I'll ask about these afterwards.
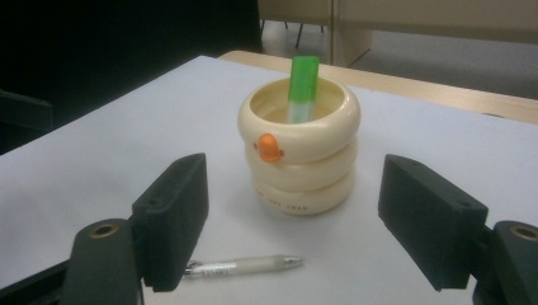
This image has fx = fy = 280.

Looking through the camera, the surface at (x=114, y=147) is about 38 centimeters away.
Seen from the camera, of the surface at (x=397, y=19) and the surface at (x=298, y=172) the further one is the surface at (x=397, y=19).
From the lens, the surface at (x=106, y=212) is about 29 centimeters away.
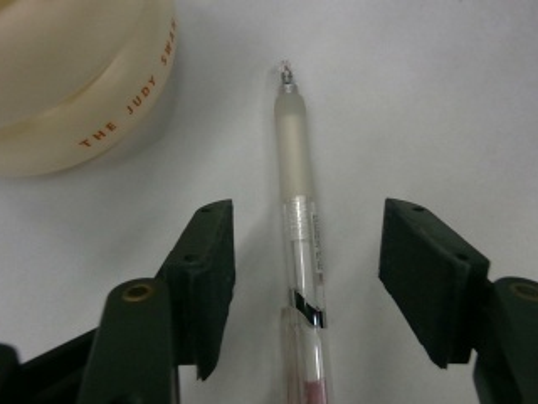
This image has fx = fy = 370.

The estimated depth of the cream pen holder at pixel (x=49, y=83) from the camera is 9 centimeters.
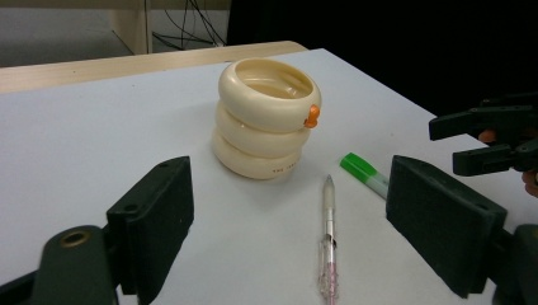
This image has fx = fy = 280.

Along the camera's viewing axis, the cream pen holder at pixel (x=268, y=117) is 24 centimeters out.
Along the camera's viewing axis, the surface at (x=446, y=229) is 8 centimeters out.
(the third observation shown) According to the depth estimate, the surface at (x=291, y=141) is 26 centimeters from the camera.
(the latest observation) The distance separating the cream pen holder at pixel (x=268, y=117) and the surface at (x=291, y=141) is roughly 4 centimeters.
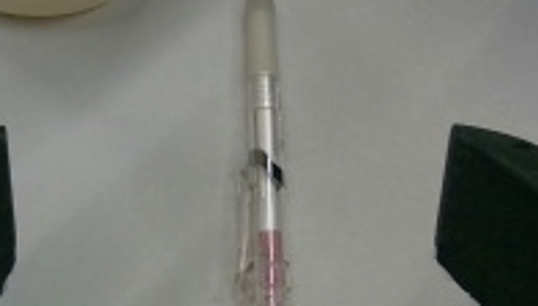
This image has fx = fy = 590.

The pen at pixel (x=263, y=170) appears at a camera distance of 19 centimeters.
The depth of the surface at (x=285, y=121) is 22 centimeters.
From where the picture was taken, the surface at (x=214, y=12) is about 23 centimeters away.
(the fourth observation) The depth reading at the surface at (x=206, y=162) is 20 centimeters.
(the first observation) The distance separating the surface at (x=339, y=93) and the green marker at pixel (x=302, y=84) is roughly 3 centimeters.
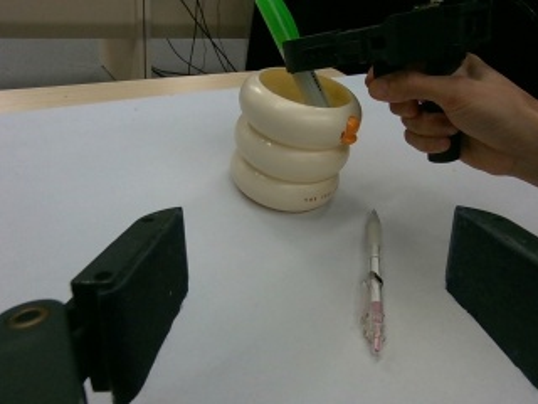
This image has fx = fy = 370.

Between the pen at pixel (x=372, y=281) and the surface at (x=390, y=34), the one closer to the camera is the surface at (x=390, y=34).
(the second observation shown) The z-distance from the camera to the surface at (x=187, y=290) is 7 centimeters.
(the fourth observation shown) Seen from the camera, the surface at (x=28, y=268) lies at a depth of 17 centimeters.
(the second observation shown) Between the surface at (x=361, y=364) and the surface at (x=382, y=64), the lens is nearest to the surface at (x=361, y=364).
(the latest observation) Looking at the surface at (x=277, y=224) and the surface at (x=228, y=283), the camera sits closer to the surface at (x=228, y=283).
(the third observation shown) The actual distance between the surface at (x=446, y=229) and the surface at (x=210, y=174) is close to 24 centimeters.
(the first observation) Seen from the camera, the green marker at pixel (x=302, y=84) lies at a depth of 24 centimeters.
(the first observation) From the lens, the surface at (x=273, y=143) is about 20 centimeters away.
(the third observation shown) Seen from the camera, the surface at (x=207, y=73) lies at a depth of 44 centimeters.
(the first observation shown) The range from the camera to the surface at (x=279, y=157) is 20 centimeters.
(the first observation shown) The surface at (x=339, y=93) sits 23 centimeters from the camera.
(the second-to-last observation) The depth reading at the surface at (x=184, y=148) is 20 centimeters.
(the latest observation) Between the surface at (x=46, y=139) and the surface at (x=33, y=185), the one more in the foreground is the surface at (x=33, y=185).
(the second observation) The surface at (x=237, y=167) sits 14 centimeters from the camera.
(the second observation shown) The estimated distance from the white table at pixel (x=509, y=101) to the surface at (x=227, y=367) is 15 centimeters.
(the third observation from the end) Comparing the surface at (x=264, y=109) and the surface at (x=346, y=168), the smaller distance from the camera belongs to the surface at (x=264, y=109).
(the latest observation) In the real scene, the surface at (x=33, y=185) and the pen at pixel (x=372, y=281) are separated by 27 centimeters, point to point.
